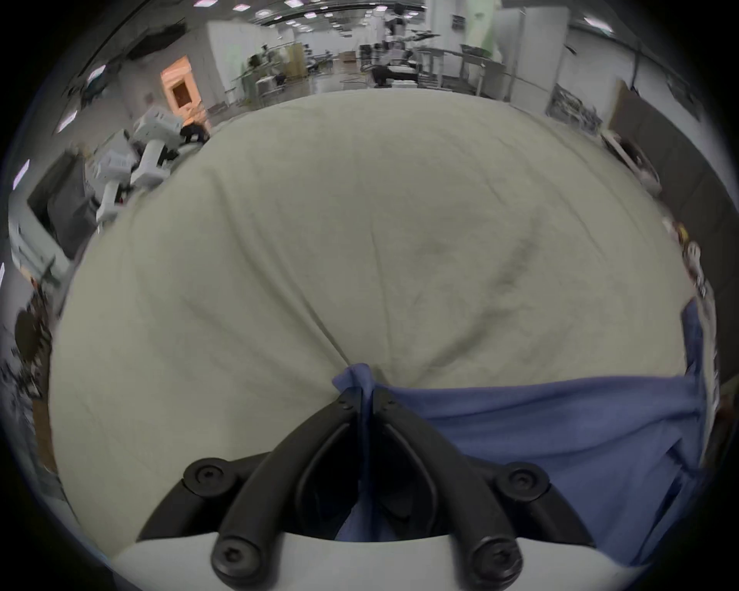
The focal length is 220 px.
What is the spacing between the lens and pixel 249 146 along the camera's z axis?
250 millimetres

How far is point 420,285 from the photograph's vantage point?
118 mm

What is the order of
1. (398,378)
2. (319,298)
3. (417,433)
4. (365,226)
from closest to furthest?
(417,433) < (398,378) < (319,298) < (365,226)

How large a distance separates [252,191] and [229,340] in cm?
15.1

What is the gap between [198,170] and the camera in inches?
9.64

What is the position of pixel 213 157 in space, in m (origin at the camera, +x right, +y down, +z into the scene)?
(-0.270, -0.241, 0.263)

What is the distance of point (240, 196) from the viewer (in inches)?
6.94

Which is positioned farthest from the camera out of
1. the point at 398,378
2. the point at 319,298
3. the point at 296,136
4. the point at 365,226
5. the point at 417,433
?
the point at 296,136

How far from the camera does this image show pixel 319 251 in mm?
133

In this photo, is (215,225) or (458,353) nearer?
(458,353)

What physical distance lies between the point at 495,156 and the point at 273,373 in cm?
29.7

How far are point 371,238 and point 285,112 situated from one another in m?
0.459

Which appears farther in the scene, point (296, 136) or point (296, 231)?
point (296, 136)

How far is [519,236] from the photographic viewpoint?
13.3cm

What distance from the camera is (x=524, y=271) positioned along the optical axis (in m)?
0.119

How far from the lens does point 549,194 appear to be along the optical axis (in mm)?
162

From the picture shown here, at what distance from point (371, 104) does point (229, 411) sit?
1.603 ft

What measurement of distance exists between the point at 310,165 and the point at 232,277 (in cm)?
13.9

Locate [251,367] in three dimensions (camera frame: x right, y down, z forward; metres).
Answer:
(-0.062, 0.037, 0.101)

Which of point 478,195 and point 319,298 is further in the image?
point 478,195

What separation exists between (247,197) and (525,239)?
24.0cm

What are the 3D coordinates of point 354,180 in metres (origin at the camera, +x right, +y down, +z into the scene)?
(-0.013, -0.099, 0.170)

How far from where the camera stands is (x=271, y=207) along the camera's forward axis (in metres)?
0.161
